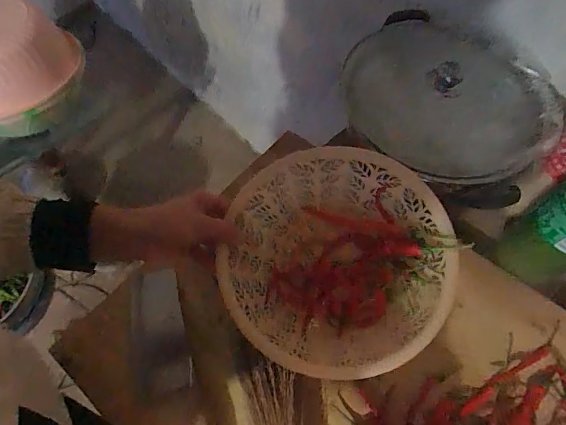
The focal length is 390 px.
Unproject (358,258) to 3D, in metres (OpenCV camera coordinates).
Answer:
(0.095, 0.057, 0.493)

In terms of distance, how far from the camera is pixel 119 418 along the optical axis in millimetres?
552

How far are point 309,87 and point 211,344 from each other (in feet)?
3.548

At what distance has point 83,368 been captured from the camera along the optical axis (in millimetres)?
583

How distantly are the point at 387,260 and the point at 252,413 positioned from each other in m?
0.272

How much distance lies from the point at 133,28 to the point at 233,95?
1.633 feet

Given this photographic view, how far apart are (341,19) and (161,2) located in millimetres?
681

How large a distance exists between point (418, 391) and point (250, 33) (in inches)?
46.21

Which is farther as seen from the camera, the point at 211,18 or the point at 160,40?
the point at 160,40

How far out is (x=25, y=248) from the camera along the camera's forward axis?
0.388 meters

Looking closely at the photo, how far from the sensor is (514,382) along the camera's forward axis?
1.825 feet

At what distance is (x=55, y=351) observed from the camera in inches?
23.15

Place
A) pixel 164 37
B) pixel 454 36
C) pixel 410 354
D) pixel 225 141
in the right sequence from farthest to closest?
pixel 225 141 → pixel 164 37 → pixel 454 36 → pixel 410 354

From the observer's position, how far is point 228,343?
1.948ft

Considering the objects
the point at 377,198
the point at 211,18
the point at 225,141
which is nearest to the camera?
the point at 377,198

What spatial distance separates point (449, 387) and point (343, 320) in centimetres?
20.5

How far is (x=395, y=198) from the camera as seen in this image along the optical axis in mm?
502

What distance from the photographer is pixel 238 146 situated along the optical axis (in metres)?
1.709

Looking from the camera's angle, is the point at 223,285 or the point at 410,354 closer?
the point at 410,354

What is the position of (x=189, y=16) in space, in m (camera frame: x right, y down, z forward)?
(-0.320, -0.674, 1.349)

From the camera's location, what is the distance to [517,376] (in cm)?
56.0

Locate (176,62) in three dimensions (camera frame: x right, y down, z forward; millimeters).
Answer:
(-430, -603, 1585)

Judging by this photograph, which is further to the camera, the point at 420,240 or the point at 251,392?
the point at 251,392
